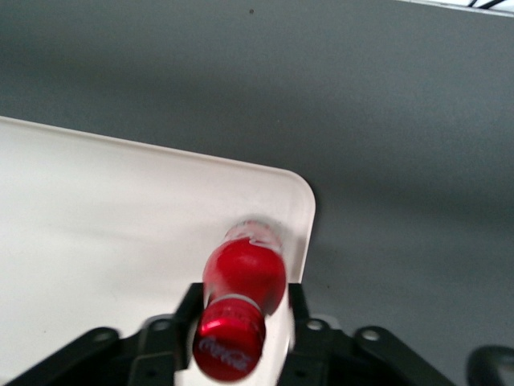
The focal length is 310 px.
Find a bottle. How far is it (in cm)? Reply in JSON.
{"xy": [245, 271], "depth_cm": 16.3}
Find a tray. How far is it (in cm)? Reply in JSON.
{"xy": [113, 223], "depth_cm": 31.0}
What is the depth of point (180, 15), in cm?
30.8
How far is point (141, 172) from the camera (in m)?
0.31
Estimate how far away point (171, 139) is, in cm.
30.9
